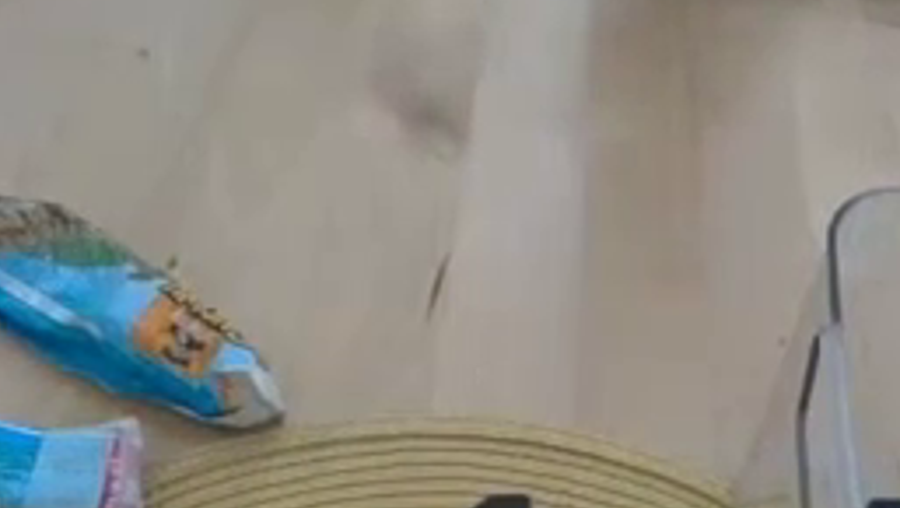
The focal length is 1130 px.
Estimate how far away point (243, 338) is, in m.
0.36
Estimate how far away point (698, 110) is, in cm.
49.3
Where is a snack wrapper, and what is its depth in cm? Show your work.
Pixel: (71, 289)
Edges: (62, 367), (133, 258)
Span in the image = sqrt((133 - 62)**2 + (367 - 258)**2) = 130 px
Actual span ~ 3.8 cm
Depth = focal length * actual span / span in the image = 1130 * 3.8 / 130 = 33.0 cm
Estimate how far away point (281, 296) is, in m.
0.38
